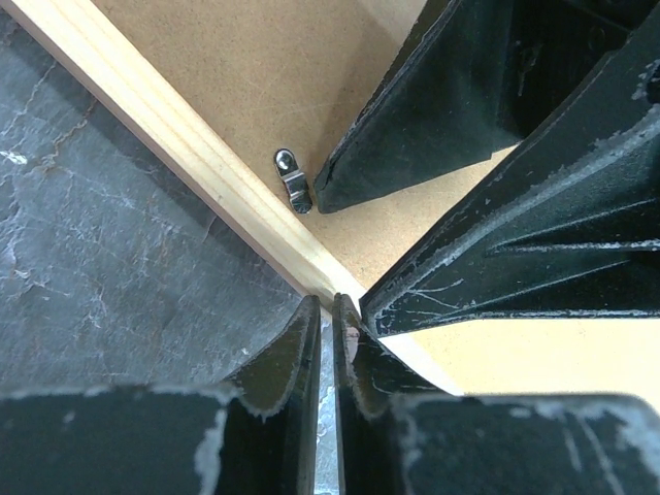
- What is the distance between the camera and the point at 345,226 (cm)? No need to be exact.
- 16 centimetres.
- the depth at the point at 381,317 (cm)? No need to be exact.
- 11 centimetres.
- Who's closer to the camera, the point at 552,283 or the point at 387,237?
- The point at 552,283.
